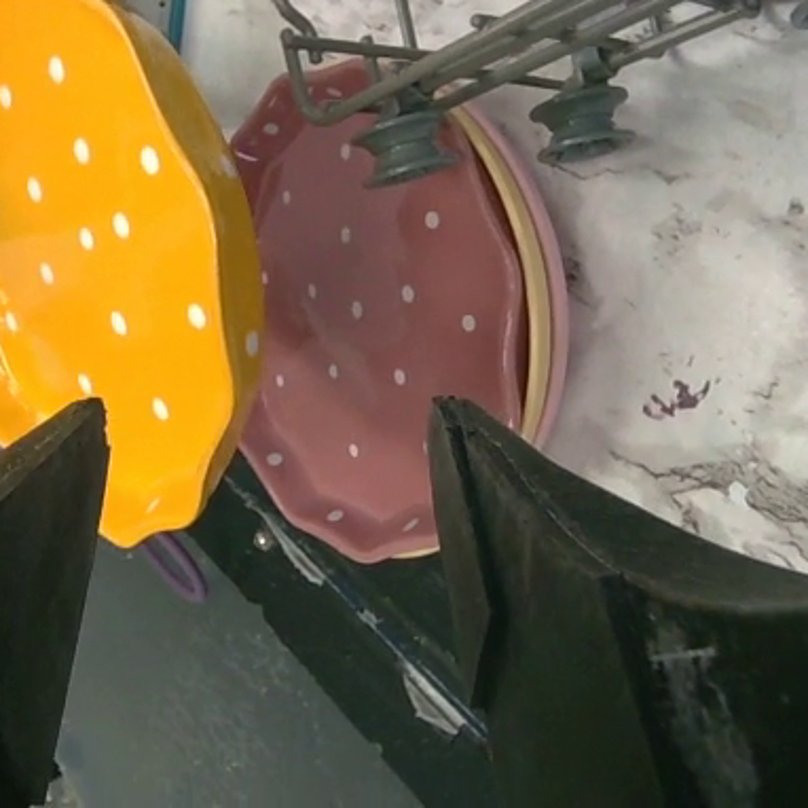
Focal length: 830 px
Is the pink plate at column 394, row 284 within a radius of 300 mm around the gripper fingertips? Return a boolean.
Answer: true
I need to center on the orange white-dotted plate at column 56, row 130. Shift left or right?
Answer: left
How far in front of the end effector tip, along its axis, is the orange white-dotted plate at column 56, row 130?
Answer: 129 mm
